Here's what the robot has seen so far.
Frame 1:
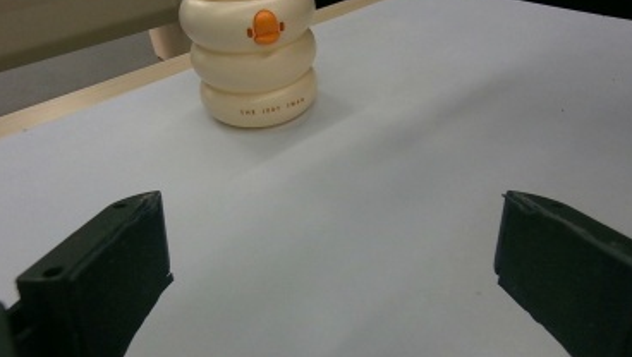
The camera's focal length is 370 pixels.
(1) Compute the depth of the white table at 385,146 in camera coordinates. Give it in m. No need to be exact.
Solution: around 0.29 m
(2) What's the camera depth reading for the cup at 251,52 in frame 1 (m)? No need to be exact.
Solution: around 0.27 m
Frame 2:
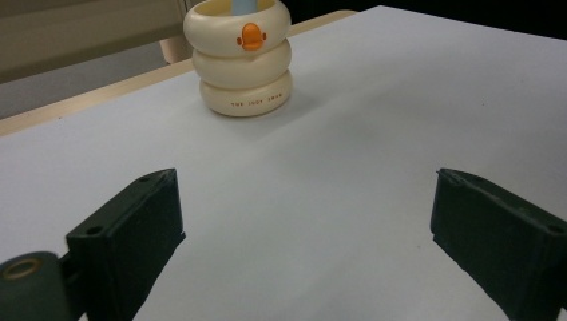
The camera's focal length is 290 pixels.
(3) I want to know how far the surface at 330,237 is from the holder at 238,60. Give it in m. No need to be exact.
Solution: around 0.17 m
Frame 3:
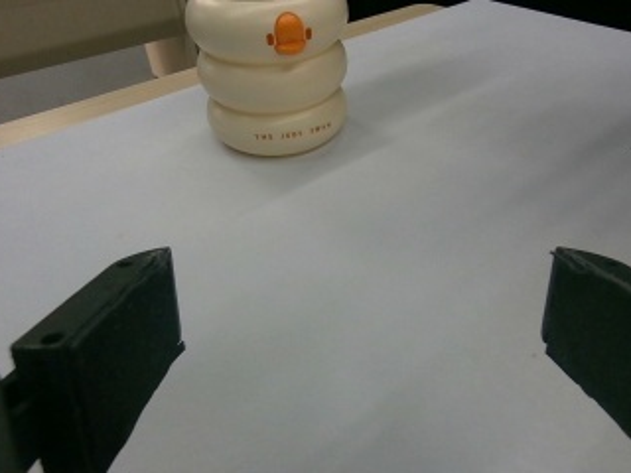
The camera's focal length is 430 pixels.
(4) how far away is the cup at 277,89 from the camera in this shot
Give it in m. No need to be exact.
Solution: around 0.27 m
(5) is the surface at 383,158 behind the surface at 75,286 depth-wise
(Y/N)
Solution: Y
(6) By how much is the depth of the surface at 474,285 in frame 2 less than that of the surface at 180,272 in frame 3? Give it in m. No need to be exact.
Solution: 0.06 m
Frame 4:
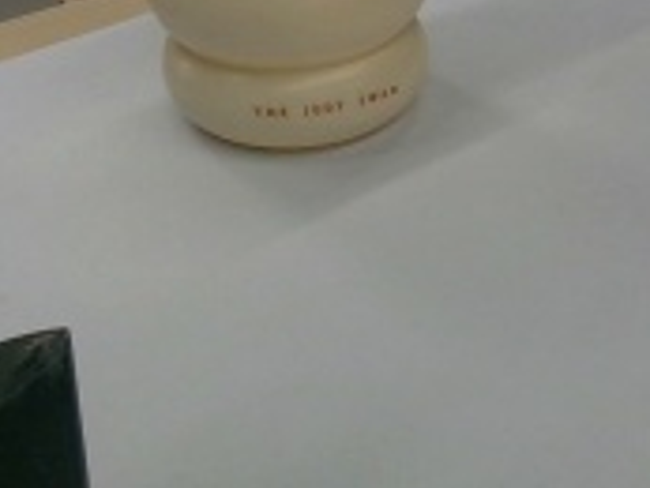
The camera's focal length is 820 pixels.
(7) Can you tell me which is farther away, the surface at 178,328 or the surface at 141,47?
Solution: the surface at 141,47
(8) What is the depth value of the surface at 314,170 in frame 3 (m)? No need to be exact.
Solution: around 0.30 m
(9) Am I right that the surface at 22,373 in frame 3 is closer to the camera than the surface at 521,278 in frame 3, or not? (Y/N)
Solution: Y
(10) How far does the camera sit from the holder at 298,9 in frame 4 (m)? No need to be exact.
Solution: around 0.27 m
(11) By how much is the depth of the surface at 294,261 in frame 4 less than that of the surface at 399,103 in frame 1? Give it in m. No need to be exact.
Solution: 0.07 m
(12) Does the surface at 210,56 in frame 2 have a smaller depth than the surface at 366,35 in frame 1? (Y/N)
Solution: Y
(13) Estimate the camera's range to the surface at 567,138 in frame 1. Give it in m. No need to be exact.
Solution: around 0.29 m
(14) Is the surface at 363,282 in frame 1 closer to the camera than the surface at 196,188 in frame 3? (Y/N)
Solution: Y
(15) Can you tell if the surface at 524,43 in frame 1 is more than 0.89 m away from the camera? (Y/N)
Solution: N
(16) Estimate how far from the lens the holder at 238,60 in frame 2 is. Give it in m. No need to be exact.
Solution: around 0.27 m
